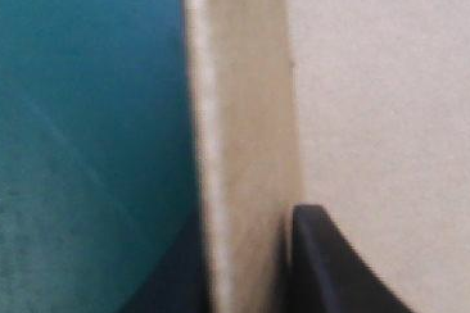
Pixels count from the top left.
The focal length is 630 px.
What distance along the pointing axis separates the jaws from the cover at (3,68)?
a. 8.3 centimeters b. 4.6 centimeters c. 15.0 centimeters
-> a. 8.3 centimeters
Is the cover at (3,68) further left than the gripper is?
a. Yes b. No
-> a. Yes
